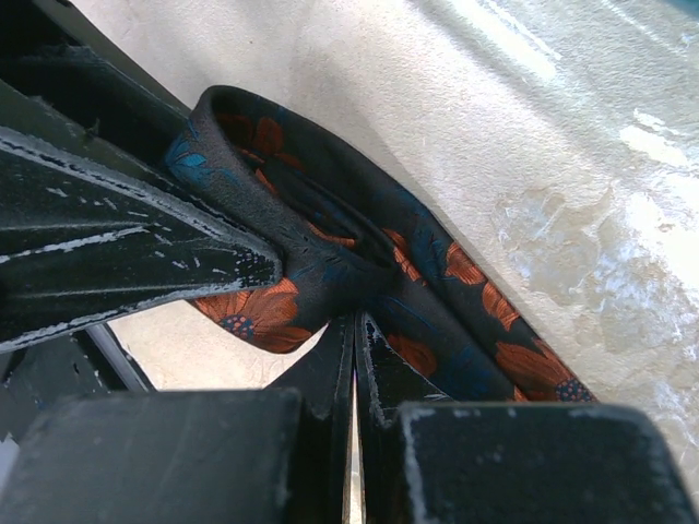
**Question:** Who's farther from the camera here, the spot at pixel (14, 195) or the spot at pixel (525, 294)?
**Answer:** the spot at pixel (525, 294)

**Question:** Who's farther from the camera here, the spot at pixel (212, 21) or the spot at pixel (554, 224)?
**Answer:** the spot at pixel (212, 21)

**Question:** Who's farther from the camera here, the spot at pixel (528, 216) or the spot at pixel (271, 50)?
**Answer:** the spot at pixel (271, 50)

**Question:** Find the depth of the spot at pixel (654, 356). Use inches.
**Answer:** About 4.7 inches.

